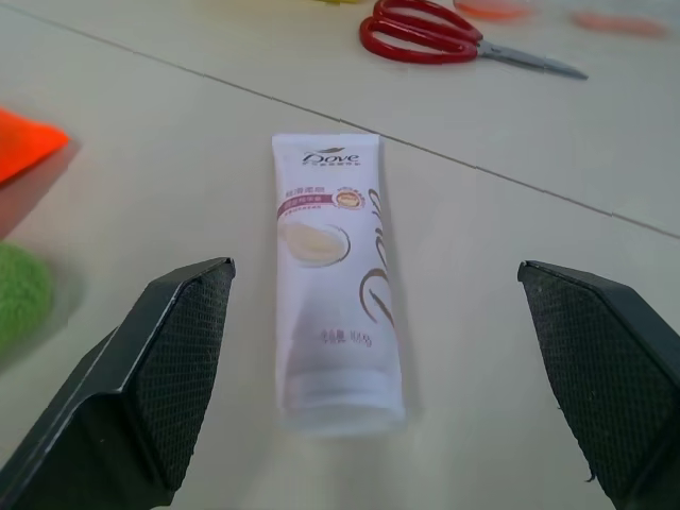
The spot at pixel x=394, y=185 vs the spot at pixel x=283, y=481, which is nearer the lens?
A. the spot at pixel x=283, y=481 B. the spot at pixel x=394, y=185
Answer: A
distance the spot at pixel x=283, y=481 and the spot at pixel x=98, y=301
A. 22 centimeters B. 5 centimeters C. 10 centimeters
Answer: C
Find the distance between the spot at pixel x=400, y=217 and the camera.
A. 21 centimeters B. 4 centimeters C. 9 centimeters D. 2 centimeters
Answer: A
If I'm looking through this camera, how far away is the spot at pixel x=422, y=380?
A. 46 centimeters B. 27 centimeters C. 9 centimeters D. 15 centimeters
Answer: D
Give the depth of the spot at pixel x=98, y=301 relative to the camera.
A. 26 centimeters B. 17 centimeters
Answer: B
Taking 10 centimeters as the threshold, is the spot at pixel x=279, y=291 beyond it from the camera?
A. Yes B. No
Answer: A
